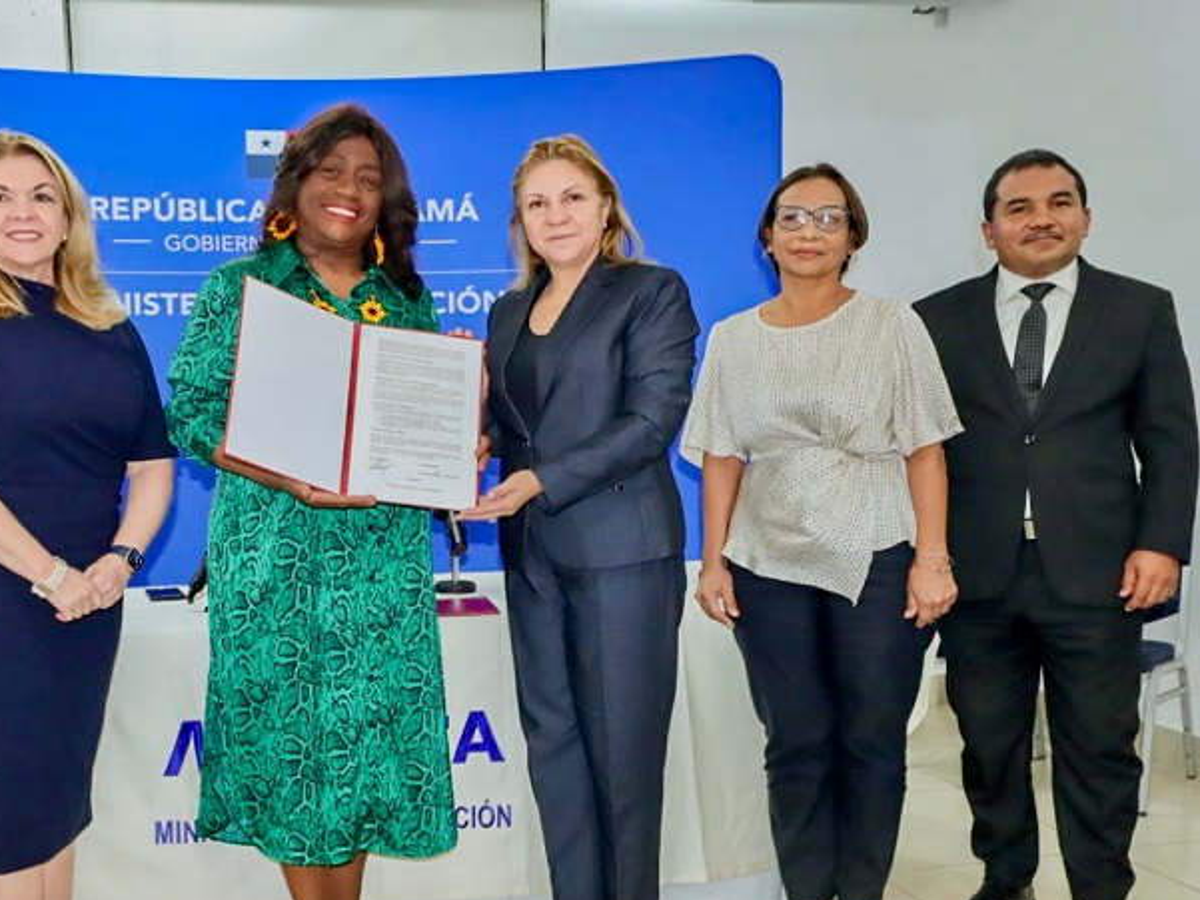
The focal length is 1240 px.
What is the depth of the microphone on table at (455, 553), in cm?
271.3
